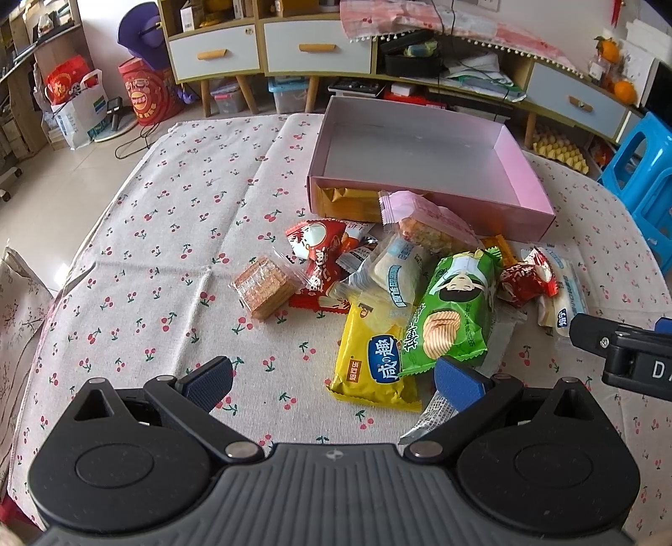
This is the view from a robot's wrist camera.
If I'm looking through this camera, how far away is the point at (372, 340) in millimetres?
Approx. 209 millimeters

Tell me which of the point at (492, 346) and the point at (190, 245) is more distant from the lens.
The point at (190, 245)

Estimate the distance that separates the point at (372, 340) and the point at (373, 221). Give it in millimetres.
Approx. 121 millimeters

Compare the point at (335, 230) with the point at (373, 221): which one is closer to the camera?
The point at (335, 230)

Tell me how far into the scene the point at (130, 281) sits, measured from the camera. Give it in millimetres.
Approx. 263 millimeters

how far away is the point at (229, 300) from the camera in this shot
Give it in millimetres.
Approx. 252 millimeters

